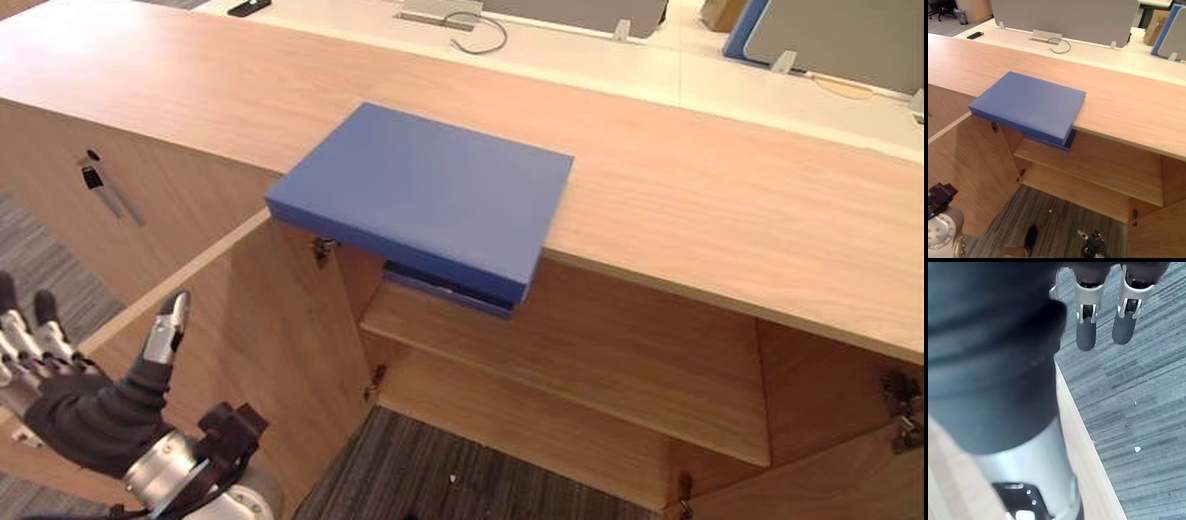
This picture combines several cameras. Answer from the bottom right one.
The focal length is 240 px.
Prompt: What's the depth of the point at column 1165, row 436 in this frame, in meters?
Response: 0.588

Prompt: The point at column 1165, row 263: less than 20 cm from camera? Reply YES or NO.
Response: YES.

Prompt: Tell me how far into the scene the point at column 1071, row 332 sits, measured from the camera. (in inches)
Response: 26.2

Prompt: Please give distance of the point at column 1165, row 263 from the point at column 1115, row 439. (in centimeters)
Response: 59.6

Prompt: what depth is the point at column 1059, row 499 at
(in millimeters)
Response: 67

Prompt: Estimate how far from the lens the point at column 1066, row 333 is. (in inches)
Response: 26.5

